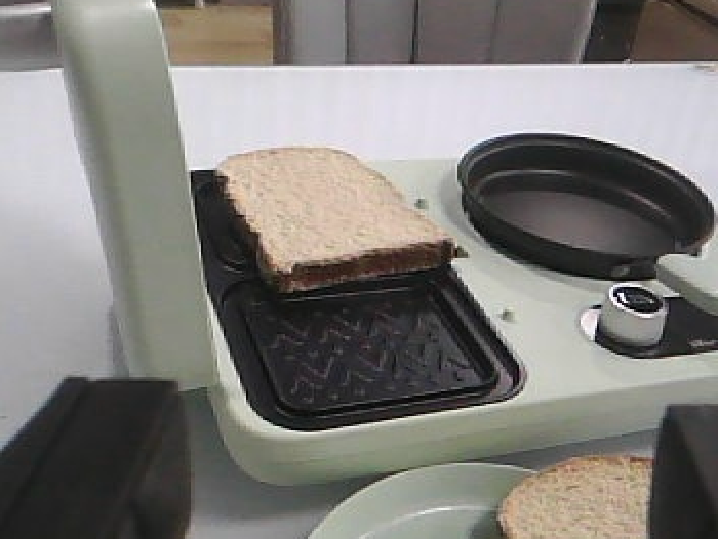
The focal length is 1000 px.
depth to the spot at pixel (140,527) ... 0.09 meters.
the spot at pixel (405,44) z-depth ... 1.50 meters.
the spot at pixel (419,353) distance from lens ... 0.51 meters.
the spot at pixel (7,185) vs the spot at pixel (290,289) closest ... The spot at pixel (290,289).
